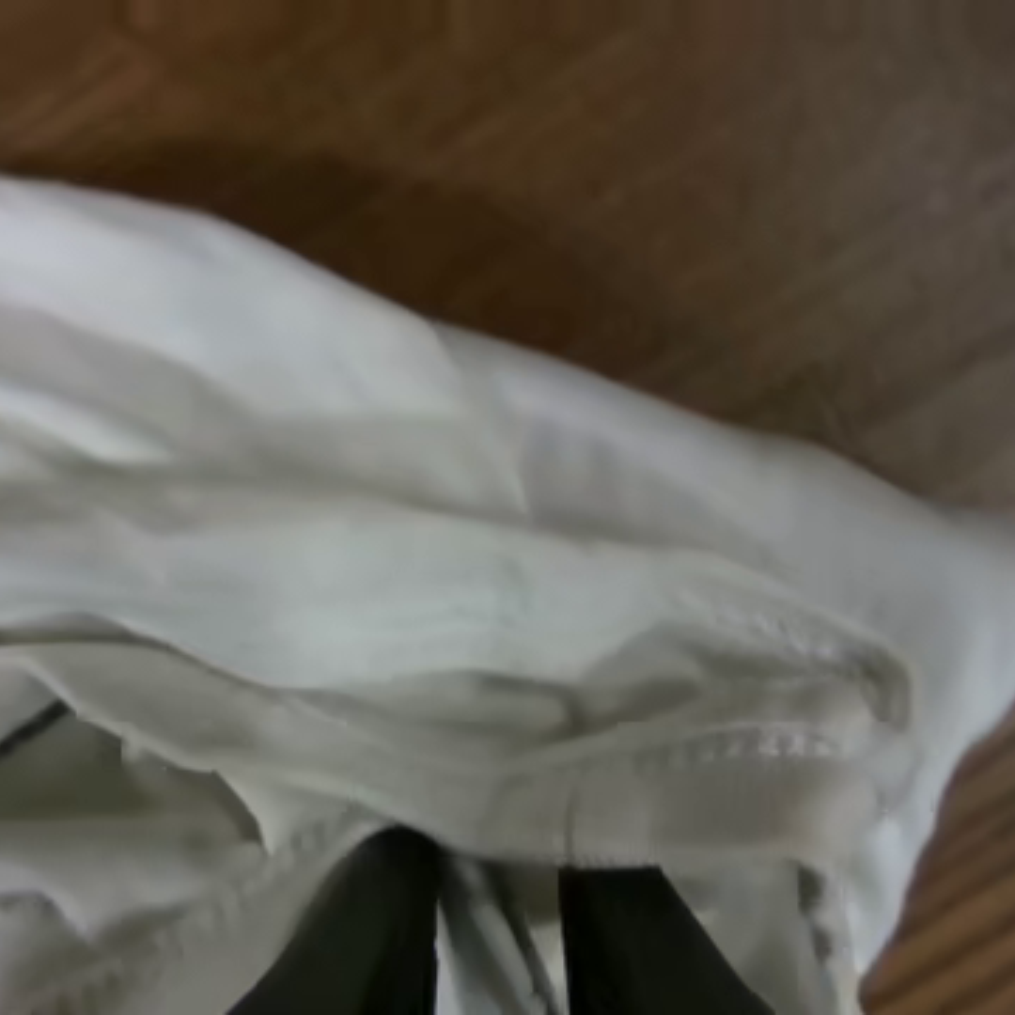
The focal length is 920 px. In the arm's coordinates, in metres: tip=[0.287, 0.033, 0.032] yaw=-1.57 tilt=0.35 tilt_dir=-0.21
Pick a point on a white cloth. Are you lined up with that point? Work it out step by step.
White cloth: at (60, 460)
Where the gripper would land: (515, 832)
Offset right in the image ≈ -0.058 m
Offset up in the image ≈ 0.038 m
Image right, in the arm's axes = (cos(yaw), sin(yaw)) = (cos(-1.57), sin(-1.57)) = (0.001, -1.000)
Image up, in the arm's axes = (-sin(yaw), cos(yaw)) = (1.000, 0.001)
Move = offset right · image right + offset up · image up = -0.058 · (0.001, -1.000) + 0.038 · (1.000, 0.001) = (0.038, 0.058) m
Goal = tip + move = (0.287, 0.033) + (0.038, 0.058) = (0.325, 0.091) m
Distance to move = √(0.038² + 0.058²) = 0.069 m
Lined up (within 0.02 m)? 0.069 ≥ 0.02, so no
